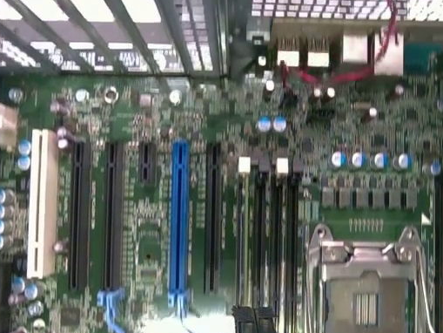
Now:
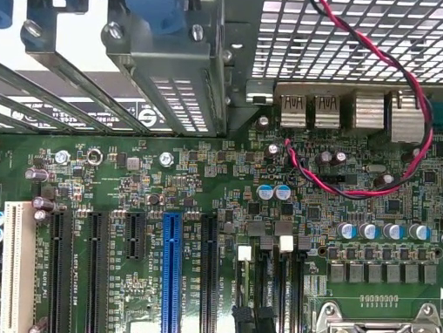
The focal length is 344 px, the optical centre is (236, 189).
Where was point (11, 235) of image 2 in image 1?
[38, 161]
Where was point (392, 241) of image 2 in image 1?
[378, 171]
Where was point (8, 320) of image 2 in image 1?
[35, 235]
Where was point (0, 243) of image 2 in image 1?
[27, 170]
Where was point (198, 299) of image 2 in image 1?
[204, 222]
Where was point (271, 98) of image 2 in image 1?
[268, 37]
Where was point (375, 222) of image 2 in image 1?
[362, 154]
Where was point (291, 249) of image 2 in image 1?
[286, 172]
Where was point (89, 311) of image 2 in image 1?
[106, 232]
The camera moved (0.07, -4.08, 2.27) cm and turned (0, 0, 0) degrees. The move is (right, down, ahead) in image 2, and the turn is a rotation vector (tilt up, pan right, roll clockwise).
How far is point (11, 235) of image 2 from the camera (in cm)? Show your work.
Same point in image 1: (38, 161)
Lens distortion: small
Without the rotation = (38, 161) rotated by (0, 0, 0) degrees = (38, 161)
Disparity in y = 161 - 235 = -74 px
Pixels from centre = 161 - 189 = -28 px
Depth = (focal length * move down - pixels from centre * move ahead) / disparity = (344 * (-4.08) - (-28) * 2.27) / (-74) = (-1403.52 - (-63.56)) / (-74) = -1339.96 / (-74) = 18.1 cm
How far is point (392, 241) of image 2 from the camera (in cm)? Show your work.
Same point in image 1: (378, 171)
Lens distortion: small
Without the rotation = (378, 171) rotated by (0, 0, 0) degrees = (378, 171)
Disparity in y = 171 - 241 = -70 px
Pixels from centre = 171 - 189 = -18 px
Depth = (focal length * move down - pixels from centre * move ahead) / disparity = (344 * (-4.08) - (-18) * 2.27) / (-70) = (-1403.52 - (-40.86)) / (-70) = -1362.66 / (-70) = 19.5 cm
